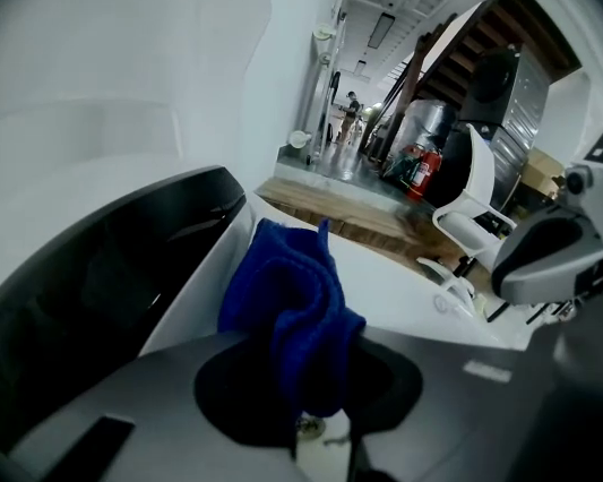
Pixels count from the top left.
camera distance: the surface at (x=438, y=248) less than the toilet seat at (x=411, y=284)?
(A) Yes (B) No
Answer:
B
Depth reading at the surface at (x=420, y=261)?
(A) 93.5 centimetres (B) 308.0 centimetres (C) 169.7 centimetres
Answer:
A
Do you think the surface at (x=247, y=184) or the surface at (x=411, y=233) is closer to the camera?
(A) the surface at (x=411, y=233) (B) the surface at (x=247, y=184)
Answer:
B
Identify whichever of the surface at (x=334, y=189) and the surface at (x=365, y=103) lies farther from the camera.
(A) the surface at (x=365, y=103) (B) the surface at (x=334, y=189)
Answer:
A
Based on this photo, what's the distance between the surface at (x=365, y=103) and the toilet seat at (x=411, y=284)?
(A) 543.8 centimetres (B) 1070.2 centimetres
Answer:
A
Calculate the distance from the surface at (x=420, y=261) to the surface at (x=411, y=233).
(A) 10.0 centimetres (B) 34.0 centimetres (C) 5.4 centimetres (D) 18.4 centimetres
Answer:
D
